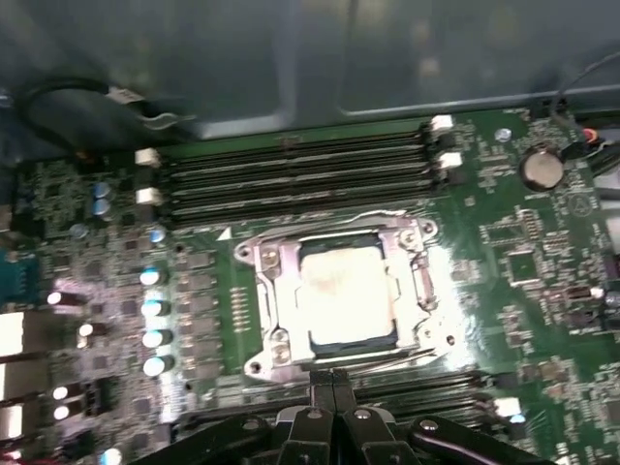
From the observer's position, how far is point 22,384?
16.0cm

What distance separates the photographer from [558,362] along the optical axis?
185mm

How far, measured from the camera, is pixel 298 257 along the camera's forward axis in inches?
7.33

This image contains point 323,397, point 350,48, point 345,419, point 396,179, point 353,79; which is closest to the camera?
point 345,419

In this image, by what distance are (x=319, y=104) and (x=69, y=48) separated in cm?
10.6

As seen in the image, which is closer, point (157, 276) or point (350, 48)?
point (350, 48)

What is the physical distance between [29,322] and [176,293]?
0.060m

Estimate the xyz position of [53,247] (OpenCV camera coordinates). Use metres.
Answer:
(-0.127, 0.006, 0.191)

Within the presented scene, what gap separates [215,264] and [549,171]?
179 mm

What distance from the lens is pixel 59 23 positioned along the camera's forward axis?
0.410ft

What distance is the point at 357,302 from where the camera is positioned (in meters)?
0.180

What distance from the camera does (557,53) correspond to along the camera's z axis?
0.174 meters

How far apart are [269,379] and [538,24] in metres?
0.189

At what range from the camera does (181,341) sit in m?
0.182

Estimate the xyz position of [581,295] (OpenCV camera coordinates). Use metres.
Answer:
(0.132, 0.029, 0.184)

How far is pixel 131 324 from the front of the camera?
18.3cm

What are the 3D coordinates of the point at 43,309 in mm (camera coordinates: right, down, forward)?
(-128, 35, 183)

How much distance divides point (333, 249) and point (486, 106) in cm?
11.9

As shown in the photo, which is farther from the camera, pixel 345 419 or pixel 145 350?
pixel 145 350

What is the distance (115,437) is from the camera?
17.3 cm

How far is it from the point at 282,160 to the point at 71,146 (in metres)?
0.101

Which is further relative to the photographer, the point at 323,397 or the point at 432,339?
the point at 432,339

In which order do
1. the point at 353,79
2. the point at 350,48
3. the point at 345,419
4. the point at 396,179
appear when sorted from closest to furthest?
the point at 345,419 → the point at 350,48 → the point at 353,79 → the point at 396,179
